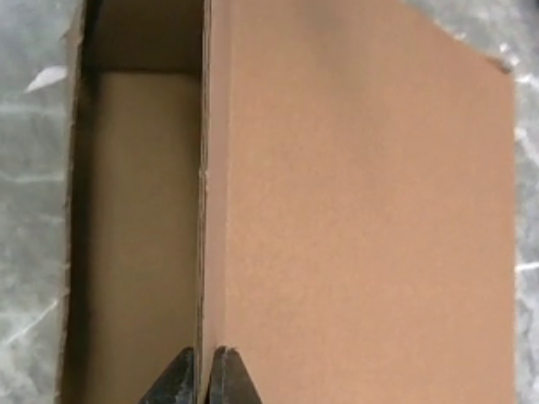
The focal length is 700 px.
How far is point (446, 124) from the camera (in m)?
0.26
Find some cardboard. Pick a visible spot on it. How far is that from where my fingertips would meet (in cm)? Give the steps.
Where the fingertips would meet: pixel (206, 366), depth ≈ 14.9 cm
Cardboard: pixel (295, 191), depth ≈ 19.6 cm
Forward = object depth - fingertip depth = 19.6 - 14.9 = 4.7 cm
Right of the fingertips ≈ 2.3 cm
Down from the fingertips ≈ -4.3 cm
Total distance = √(forward² + right² + down²) = √(4.7² + 2.3² + (-4.3)²) = 6.8 cm
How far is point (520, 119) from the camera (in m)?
0.39
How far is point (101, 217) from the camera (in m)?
0.28
